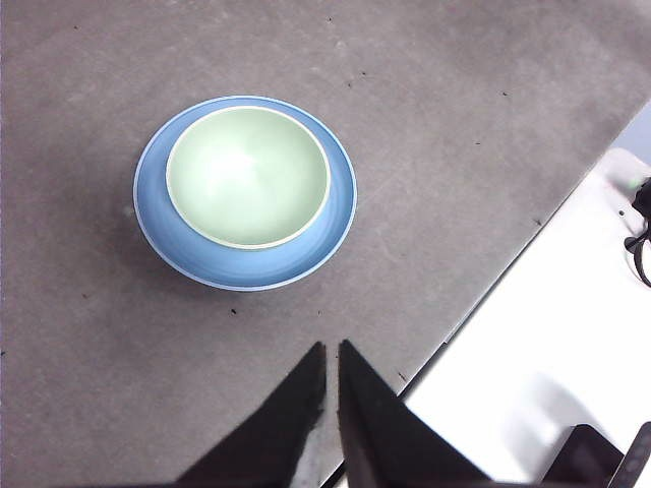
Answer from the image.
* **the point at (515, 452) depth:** 395 mm
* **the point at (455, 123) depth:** 509 mm
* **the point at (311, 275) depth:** 431 mm
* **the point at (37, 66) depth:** 469 mm
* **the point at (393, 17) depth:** 551 mm
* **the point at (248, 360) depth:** 395 mm
